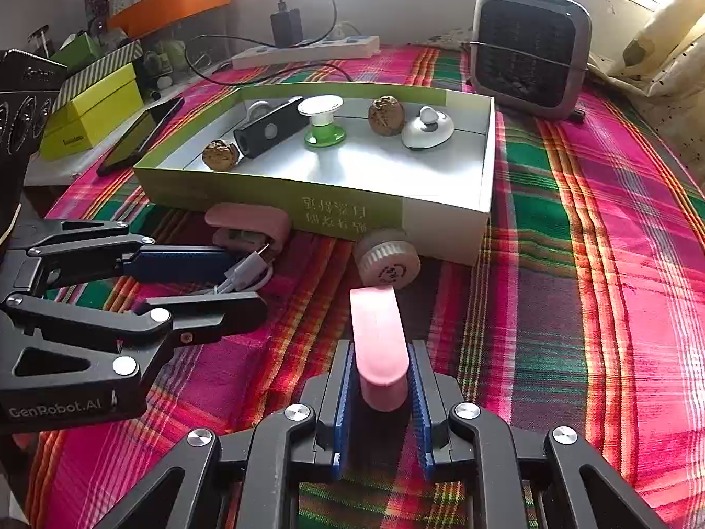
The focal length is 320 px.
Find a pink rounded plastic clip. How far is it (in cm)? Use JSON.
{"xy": [376, 342], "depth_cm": 10.7}
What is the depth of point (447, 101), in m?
0.225
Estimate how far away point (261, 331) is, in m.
0.138
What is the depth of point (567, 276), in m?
0.149
